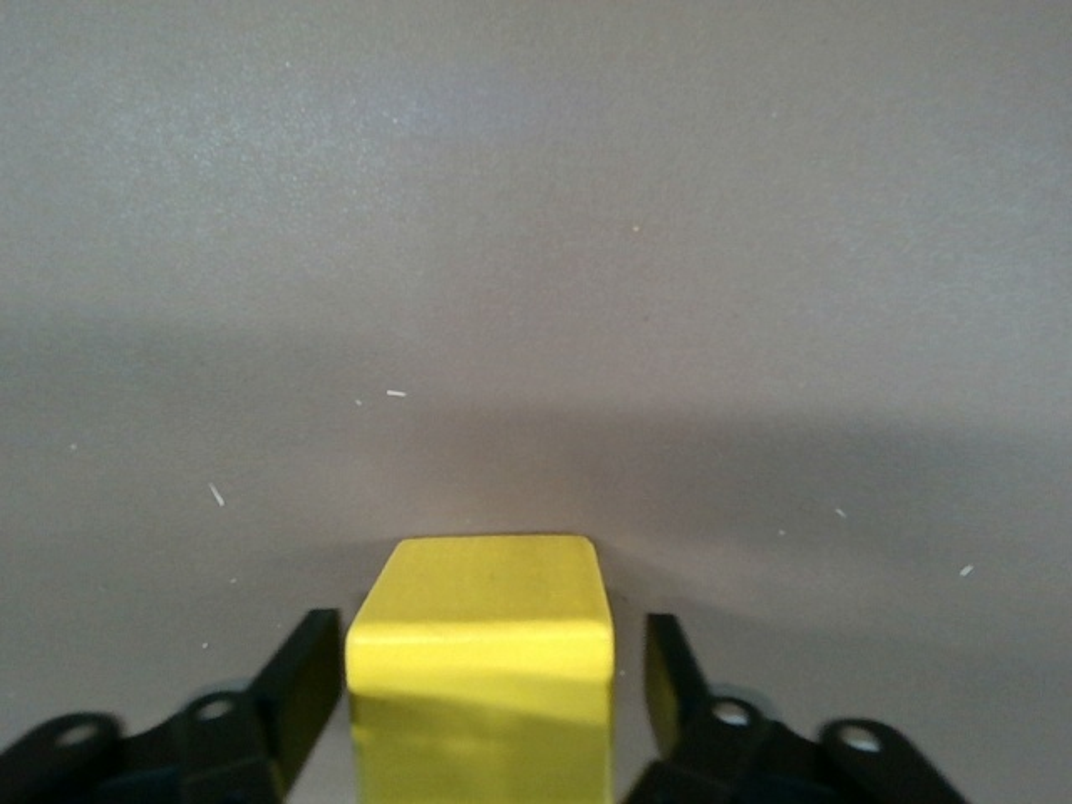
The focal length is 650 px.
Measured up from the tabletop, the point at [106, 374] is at 0.0 centimeters.
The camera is 15.5 centimeters above the tabletop.
